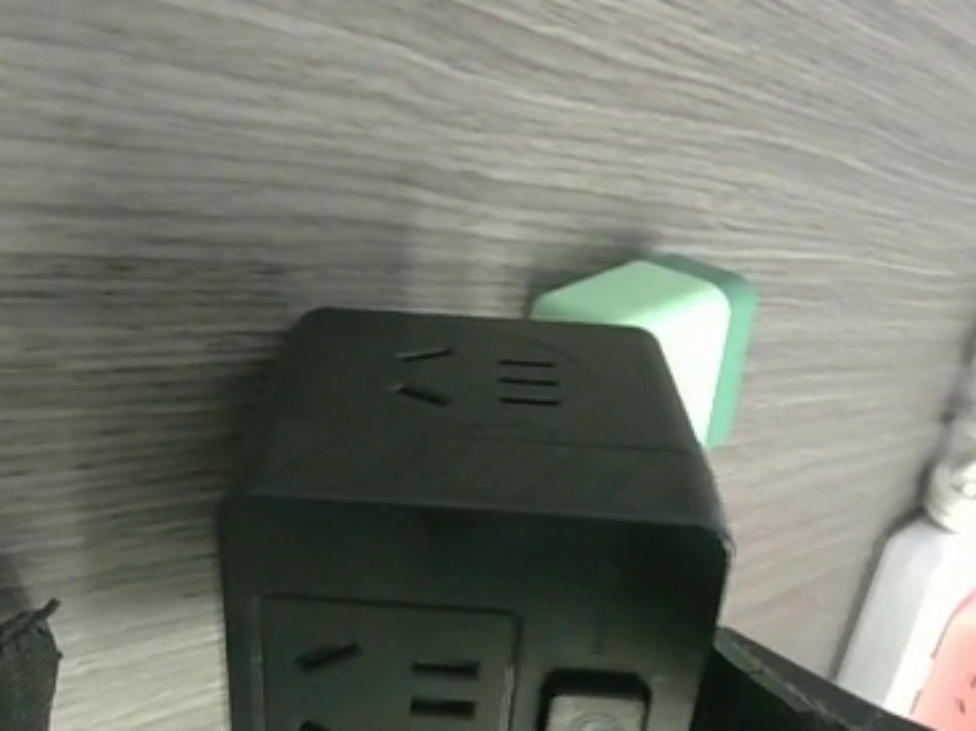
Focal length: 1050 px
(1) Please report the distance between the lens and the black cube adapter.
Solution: 0.113 m
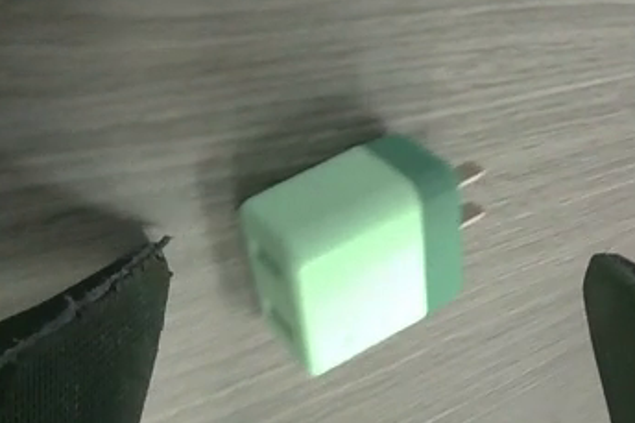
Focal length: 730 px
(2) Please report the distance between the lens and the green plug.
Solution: 0.150 m
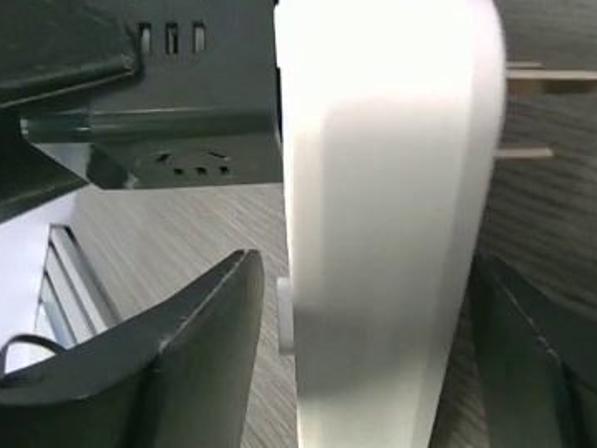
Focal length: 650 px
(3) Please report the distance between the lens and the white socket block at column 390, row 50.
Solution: 0.095 m
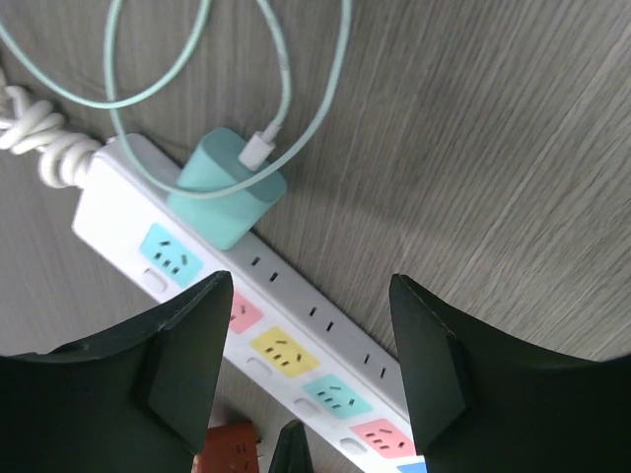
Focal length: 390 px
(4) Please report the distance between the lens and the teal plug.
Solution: 0.181 m
